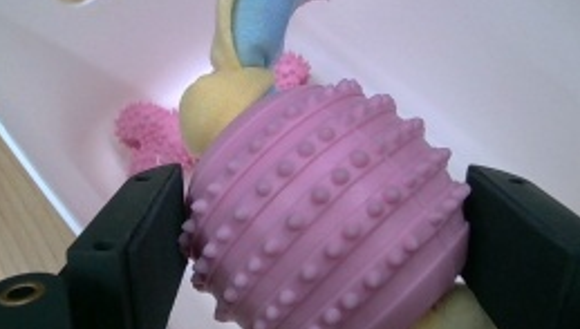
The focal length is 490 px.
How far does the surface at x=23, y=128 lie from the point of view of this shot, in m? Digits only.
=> 0.165
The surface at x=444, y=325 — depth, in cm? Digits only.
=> 8.6
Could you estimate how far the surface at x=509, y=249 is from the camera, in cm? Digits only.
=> 8.0
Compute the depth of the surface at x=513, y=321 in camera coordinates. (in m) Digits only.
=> 0.078
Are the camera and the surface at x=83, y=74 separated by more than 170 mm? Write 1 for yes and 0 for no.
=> 1
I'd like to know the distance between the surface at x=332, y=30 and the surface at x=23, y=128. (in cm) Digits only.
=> 19.4
